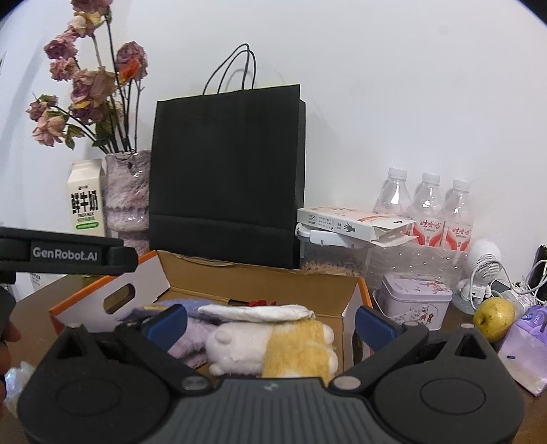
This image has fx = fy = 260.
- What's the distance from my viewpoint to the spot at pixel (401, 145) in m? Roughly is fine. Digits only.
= 0.40
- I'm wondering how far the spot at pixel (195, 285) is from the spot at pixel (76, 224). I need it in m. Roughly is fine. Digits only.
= 0.28
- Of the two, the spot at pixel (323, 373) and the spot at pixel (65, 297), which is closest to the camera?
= spot at pixel (323, 373)
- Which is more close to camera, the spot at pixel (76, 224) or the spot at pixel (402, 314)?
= spot at pixel (402, 314)
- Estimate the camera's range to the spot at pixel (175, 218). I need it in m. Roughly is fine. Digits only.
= 0.40
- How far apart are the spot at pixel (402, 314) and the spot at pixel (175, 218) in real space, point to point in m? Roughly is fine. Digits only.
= 0.38
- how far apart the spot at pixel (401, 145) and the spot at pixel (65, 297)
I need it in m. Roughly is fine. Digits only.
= 0.66
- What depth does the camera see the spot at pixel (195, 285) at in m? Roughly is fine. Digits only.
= 0.40
